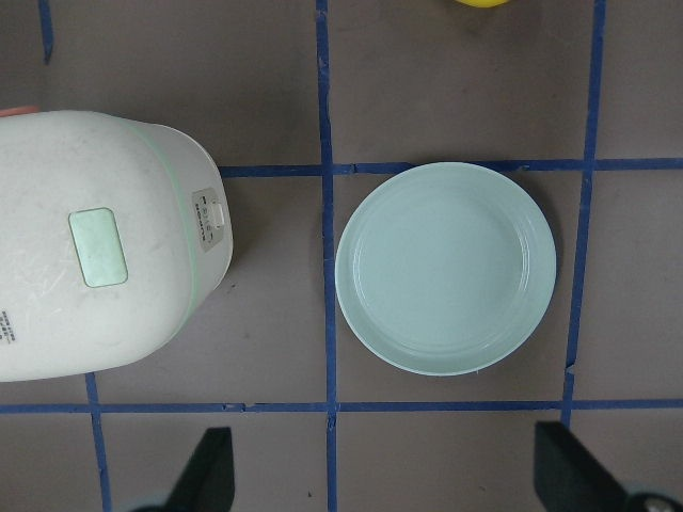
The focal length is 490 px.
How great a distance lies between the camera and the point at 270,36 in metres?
0.433

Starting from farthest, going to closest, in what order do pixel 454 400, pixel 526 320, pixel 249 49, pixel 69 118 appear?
pixel 454 400 → pixel 526 320 → pixel 249 49 → pixel 69 118

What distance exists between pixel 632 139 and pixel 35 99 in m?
0.544

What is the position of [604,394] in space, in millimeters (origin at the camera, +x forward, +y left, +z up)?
(499, -260, -144)

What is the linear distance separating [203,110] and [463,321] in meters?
0.314

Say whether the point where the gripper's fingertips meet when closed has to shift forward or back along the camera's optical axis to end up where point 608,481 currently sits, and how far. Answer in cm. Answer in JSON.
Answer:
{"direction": "back", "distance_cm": 4.5}

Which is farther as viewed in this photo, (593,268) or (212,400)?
(212,400)

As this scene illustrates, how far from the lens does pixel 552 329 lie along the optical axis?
1.594 feet

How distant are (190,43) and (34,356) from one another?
288mm

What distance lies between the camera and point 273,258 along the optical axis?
47.6 centimetres

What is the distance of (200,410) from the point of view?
51.1 centimetres

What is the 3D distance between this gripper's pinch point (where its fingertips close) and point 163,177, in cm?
21.4

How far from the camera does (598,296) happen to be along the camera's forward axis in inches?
18.80

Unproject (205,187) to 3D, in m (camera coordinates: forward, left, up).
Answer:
(0.375, 0.108, 0.050)

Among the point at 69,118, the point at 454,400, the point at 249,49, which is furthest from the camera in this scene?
the point at 454,400

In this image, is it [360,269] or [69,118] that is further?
[360,269]

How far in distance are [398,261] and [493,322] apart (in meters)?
0.110

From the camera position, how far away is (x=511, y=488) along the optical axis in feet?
1.720

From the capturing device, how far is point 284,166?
45.7 centimetres

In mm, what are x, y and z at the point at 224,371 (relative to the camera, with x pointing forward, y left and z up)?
(502, 125, -121)

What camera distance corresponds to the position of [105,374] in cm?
50.5

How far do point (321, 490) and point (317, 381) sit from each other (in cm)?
12.7

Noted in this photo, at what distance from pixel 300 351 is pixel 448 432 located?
0.579 ft

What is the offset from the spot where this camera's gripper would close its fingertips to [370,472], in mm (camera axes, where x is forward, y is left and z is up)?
(364, -13, -173)

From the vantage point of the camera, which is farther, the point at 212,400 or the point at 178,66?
the point at 212,400

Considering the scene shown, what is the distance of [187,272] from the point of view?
1.027ft

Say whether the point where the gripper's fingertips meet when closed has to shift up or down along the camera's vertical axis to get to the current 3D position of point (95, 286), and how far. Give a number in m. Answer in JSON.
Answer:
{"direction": "up", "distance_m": 0.040}
